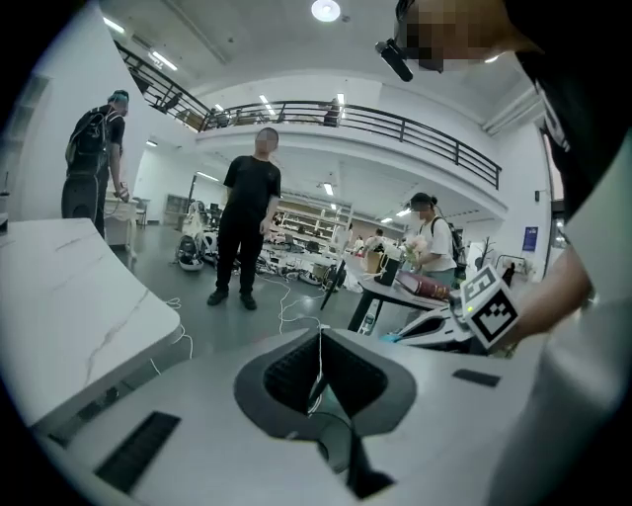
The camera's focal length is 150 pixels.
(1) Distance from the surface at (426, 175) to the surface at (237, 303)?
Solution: roughly 3.54 m
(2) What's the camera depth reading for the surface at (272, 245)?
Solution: Depth: 2.83 m.
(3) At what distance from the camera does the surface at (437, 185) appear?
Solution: That's 2.29 m.
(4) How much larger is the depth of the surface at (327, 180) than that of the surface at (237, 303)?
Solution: My estimate is 3.03 m.
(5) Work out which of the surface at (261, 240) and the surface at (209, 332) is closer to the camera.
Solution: The surface at (209, 332) is in front.
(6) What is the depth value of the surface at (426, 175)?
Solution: Close to 2.23 m.
